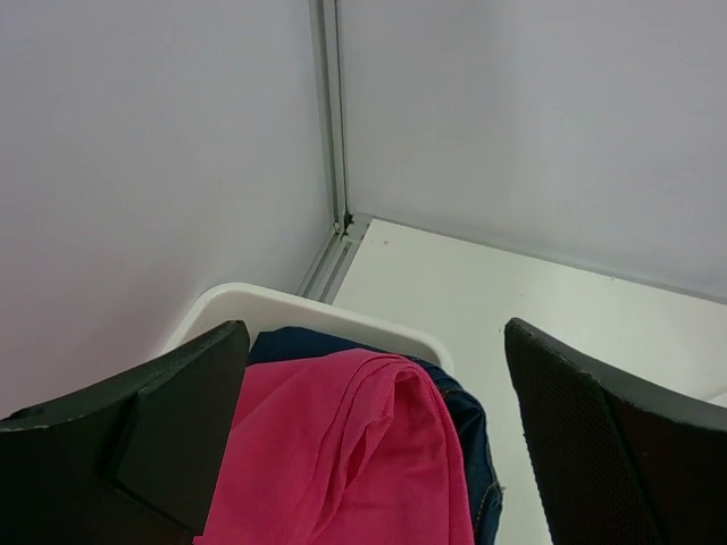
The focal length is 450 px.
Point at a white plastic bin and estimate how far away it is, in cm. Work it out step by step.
Pixel: (264, 309)
Edges: (187, 316), (425, 334)
Span in the image = sqrt((425 - 187)^2 + (334 - 316)^2) = 239 px
True span: about 24.6 cm
Distance = focal length * true span / span in the image = 450 * 24.6 / 239 = 46.3 cm
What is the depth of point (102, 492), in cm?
7.3
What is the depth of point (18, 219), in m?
0.26
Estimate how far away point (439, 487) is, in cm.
30.1
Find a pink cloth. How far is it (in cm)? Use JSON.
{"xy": [344, 453], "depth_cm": 29.2}
